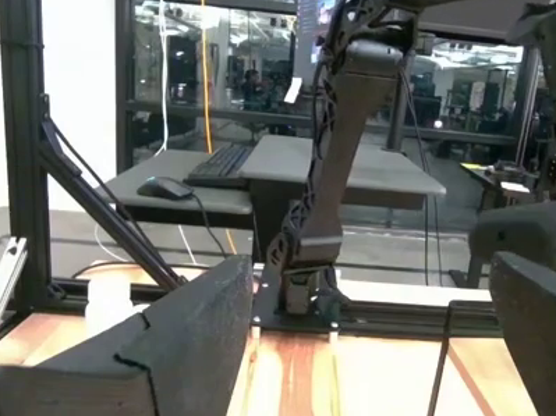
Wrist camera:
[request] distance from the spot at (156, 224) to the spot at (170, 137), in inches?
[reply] 109.5 in
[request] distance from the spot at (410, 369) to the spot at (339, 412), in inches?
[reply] 5.0 in
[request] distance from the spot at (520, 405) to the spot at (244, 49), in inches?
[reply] 136.3 in
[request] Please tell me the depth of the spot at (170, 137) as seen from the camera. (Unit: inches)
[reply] 145.3 in
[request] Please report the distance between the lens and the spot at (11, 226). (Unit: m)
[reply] 0.631 m
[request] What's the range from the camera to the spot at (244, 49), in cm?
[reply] 344.8 cm
